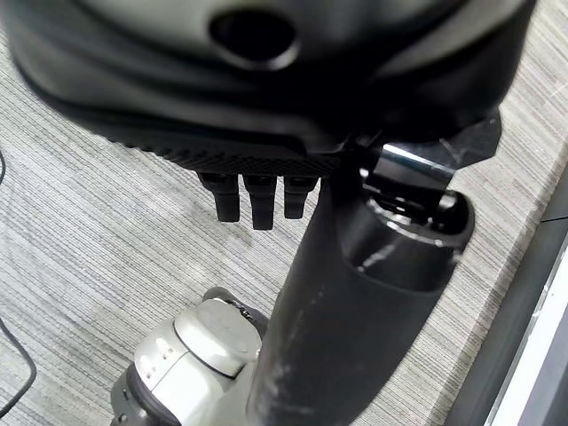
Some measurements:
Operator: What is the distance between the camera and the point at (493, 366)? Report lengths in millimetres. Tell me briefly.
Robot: The camera sees the point at (493, 366) at a depth of 570 mm.
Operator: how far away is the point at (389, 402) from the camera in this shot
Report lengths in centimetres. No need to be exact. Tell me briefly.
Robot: The estimated depth of the point at (389, 402) from the camera is 60 cm.
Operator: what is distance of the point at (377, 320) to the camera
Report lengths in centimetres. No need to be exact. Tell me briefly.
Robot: The point at (377, 320) appears at a camera distance of 6 cm.
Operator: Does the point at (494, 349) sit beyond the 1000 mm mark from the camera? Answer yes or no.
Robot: no
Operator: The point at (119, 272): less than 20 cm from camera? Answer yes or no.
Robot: no
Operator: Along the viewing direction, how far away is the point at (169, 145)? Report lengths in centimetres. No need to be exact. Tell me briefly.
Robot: The range from the camera to the point at (169, 145) is 7 cm.
